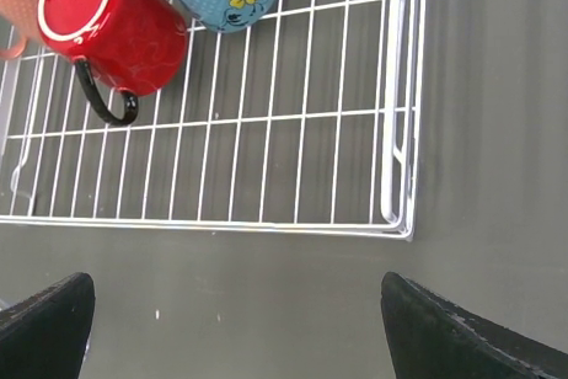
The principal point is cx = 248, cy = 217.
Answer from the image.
The red mug's position minus the fingertip position, in camera axes x forward, y left, z up, units of meters: what is it?
=> [0.187, 0.098, 0.160]
